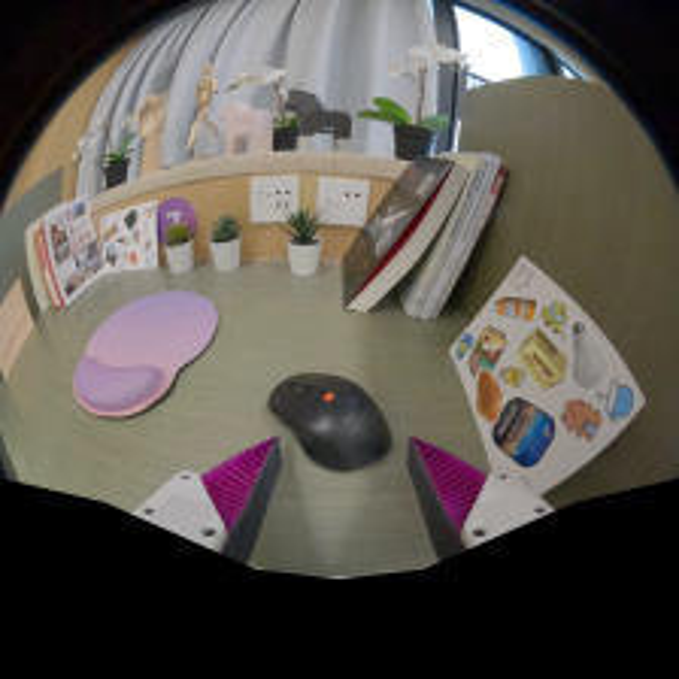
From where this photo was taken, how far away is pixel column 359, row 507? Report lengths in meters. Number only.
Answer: 0.166
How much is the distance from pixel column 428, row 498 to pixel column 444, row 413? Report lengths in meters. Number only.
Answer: 0.157
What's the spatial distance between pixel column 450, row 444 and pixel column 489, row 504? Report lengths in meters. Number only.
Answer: 0.153
